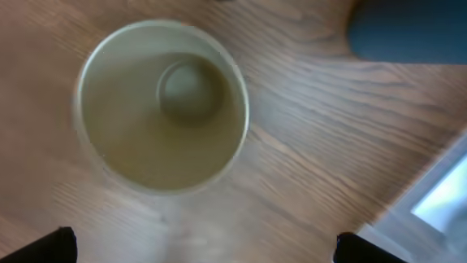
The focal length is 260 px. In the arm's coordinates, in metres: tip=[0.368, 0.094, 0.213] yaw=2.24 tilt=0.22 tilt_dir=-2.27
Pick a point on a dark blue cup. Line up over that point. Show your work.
Dark blue cup: at (406, 33)
Where the gripper would land: (215, 131)
Gap right in the picture ~ 0.133 m
Gap up in the picture ~ 0.090 m
Picture right, in the arm's axes = (cos(yaw), sin(yaw)) = (cos(2.24), sin(2.24)) = (-0.620, 0.784)
Picture up, in the arm's axes = (-sin(yaw), cos(yaw)) = (-0.784, -0.620)
Move = gap right * picture right + gap up * picture up = 0.133 * (-0.620, 0.784) + 0.090 * (-0.784, -0.620) = (-0.153, 0.048) m
New position = tip + move = (0.368, 0.094) + (-0.153, 0.048) = (0.215, 0.142) m
Distance to move = sqrt((-0.153)**2 + 0.048**2) = 0.160 m
Lined up to begin with (within 0.02 m)? 0.160 >= 0.02, so no
